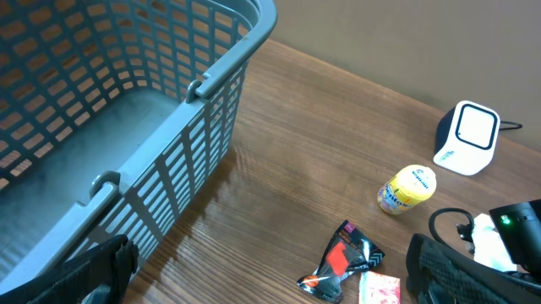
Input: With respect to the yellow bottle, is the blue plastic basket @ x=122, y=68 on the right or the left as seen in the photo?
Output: left
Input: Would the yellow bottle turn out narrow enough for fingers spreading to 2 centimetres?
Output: no
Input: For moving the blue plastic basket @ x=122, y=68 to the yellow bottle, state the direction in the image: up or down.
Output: down
